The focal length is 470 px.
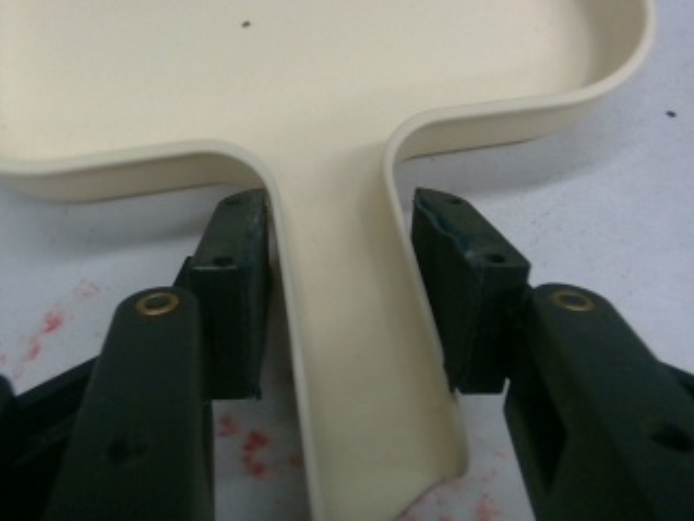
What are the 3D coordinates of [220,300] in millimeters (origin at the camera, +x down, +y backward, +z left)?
(6, -73, 20)

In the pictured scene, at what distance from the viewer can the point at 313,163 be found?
10.8 centimetres

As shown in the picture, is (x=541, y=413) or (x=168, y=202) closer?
(x=541, y=413)

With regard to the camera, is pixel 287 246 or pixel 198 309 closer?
pixel 198 309

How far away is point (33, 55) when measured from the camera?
11.4 centimetres

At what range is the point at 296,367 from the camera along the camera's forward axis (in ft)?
0.298

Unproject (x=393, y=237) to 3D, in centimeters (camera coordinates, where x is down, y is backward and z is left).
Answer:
(-0.5, -10.0, -1.0)

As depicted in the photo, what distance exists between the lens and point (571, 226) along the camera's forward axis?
117 mm

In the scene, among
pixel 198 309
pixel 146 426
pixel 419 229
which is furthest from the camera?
pixel 419 229

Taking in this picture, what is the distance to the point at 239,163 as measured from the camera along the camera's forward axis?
0.098 meters

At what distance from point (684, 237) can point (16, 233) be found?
0.524ft

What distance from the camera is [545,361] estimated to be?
6.4 cm

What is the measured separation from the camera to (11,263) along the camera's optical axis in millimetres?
102

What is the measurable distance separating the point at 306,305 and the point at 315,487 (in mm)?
35

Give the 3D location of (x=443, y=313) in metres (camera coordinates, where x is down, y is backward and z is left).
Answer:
(0.009, -0.085, -0.017)

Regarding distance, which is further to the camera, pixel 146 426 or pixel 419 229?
pixel 419 229

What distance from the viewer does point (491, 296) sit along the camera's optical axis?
2.92 inches

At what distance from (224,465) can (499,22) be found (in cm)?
12.8

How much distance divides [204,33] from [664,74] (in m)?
0.126

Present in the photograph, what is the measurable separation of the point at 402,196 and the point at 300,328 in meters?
0.038

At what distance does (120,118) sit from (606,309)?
0.354 feet

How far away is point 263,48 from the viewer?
4.72 inches

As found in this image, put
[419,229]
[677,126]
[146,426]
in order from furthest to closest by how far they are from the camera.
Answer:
[677,126]
[419,229]
[146,426]
